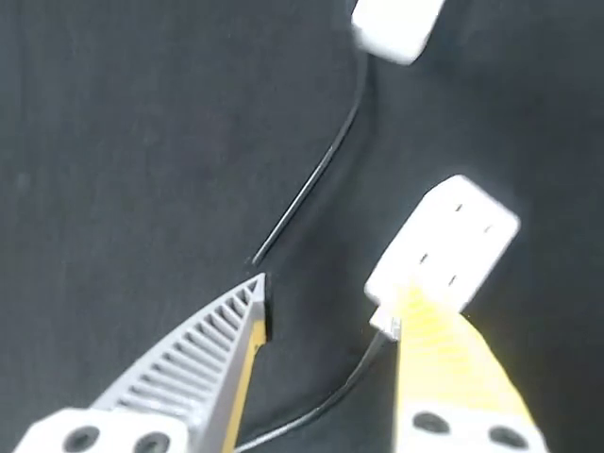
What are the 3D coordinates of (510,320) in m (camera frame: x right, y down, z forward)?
(0.080, 0.036, 0.158)

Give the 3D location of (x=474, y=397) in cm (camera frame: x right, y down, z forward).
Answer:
(3.4, 3.3, 8.0)

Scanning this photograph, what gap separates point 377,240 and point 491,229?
0.133 ft

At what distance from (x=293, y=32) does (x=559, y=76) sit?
0.364 feet

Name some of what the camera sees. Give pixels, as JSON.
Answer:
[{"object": "cable", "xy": [340, 397]}]

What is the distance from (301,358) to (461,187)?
0.275ft

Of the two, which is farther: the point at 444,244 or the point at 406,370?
the point at 444,244

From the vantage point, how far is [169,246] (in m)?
0.171

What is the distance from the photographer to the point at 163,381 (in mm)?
87

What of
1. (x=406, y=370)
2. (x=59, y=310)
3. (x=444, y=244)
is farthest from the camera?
(x=59, y=310)

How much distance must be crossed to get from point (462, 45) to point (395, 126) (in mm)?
45

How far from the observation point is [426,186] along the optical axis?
0.170m

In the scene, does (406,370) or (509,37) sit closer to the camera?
(406,370)

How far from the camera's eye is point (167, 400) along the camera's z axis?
0.270ft

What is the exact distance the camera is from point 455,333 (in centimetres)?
9.8

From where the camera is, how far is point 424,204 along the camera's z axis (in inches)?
5.88

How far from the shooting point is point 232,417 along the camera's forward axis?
0.093 meters

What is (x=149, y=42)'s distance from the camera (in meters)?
0.190
